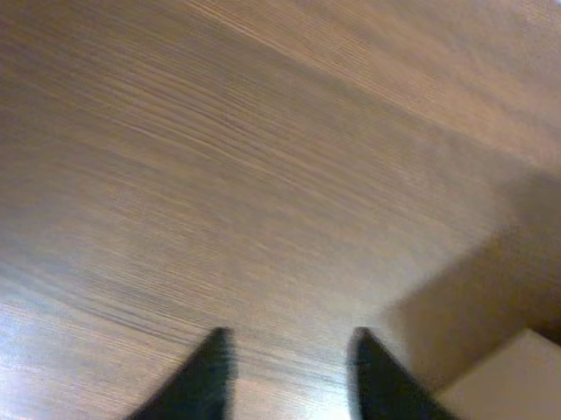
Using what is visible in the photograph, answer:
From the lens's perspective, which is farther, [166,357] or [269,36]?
[166,357]

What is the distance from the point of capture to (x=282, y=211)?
0.334 meters

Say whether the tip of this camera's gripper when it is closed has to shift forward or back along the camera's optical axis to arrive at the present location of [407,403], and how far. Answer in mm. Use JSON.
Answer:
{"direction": "back", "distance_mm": 37}

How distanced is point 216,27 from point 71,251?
22.4cm

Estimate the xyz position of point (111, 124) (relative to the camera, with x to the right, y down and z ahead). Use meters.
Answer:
(-0.139, -0.071, 0.318)

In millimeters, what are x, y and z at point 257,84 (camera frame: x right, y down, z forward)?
(-19, -106, 322)

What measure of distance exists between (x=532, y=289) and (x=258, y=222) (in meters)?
0.273

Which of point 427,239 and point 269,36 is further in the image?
point 427,239

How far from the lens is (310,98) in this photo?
32.5 centimetres

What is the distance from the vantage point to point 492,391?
1.066 feet

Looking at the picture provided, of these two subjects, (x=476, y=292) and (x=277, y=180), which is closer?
(x=277, y=180)

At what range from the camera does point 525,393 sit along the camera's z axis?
30.4cm

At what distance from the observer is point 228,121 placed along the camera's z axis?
1.061ft

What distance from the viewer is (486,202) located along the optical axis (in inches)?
13.54

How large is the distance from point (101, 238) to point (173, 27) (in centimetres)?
18.6

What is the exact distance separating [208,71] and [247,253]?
158mm

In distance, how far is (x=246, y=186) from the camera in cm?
33.0

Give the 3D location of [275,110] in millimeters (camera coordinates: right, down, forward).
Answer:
(-4, -85, 325)

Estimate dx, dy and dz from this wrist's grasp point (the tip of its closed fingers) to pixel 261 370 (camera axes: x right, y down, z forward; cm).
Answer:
(-2.1, 11.3, 25.2)

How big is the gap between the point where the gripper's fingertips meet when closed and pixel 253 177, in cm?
24.4

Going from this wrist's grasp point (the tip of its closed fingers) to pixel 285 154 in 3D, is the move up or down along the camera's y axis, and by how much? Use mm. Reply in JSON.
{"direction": "up", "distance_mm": 82}

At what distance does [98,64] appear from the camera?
313mm

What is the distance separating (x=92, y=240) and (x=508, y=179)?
37.6 cm

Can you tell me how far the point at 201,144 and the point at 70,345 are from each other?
0.209 metres

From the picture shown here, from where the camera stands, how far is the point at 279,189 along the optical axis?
1.088 feet
